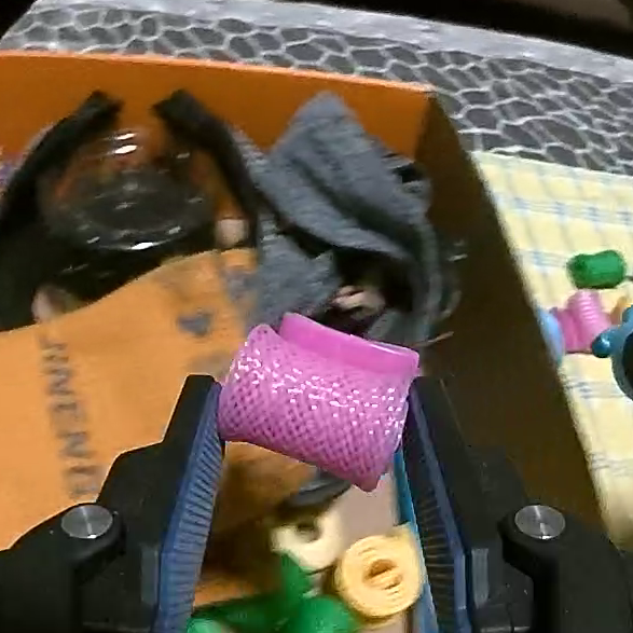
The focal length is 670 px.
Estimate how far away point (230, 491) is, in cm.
18.7
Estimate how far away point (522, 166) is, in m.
0.45
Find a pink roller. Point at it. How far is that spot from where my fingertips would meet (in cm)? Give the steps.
Where the fingertips would meet: pixel (309, 400), depth ≈ 13.1 cm
Pink roller: pixel (294, 399), depth ≈ 11.2 cm
Forward = object depth − fingertip depth = 11.2 − 13.1 = -1.9 cm
Right of the fingertips ≈ -0.2 cm
Down from the fingertips ≈ -0.5 cm
Distance = √(forward² + right² + down²) = √((-1.9)² + (-0.2)² + (-0.5)²) = 2.0 cm
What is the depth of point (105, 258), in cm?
25.0
